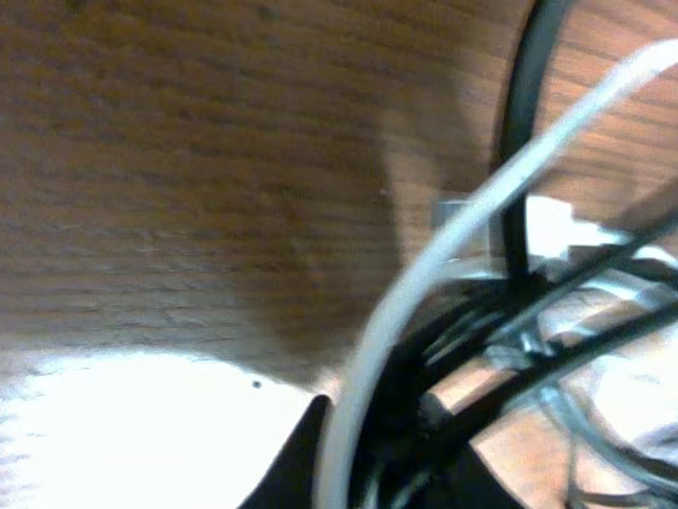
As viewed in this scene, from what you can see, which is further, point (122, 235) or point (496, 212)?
point (496, 212)

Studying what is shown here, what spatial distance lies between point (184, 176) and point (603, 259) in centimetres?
10.7

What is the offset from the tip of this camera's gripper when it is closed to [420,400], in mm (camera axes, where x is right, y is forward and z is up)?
(10, -7, 6)

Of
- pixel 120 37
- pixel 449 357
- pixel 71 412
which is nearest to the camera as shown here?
pixel 120 37

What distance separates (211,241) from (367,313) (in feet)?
0.125

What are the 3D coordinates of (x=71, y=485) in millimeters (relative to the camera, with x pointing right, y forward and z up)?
(-51, 91, -44)

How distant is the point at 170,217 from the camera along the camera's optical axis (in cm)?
7.1

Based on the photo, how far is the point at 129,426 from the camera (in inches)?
3.49

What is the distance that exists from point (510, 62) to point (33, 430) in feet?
0.342

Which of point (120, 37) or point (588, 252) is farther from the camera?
point (588, 252)

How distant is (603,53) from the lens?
86 millimetres

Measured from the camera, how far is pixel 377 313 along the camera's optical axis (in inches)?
3.97

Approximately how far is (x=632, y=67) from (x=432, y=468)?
0.089 metres

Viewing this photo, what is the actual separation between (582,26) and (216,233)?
0.075m

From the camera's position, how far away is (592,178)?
0.104m

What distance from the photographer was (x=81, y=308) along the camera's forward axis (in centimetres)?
7.3

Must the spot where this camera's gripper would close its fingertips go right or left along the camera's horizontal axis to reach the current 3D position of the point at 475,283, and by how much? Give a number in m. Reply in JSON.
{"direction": "right", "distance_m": 0.025}

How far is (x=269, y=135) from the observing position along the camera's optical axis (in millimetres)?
70

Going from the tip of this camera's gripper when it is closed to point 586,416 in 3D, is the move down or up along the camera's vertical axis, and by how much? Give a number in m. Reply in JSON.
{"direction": "down", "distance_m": 0.026}

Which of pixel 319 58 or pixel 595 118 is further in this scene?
pixel 595 118

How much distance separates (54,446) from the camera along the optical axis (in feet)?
0.277

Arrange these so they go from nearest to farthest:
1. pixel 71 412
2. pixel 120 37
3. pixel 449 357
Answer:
pixel 120 37, pixel 71 412, pixel 449 357

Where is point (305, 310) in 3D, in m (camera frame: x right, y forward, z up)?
(-0.006, 0.091, -0.011)

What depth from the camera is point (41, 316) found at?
71mm

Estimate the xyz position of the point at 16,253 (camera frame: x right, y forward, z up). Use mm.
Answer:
(-44, 65, 0)

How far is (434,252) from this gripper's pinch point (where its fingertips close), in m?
0.037

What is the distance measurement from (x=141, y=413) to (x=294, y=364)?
0.030 m
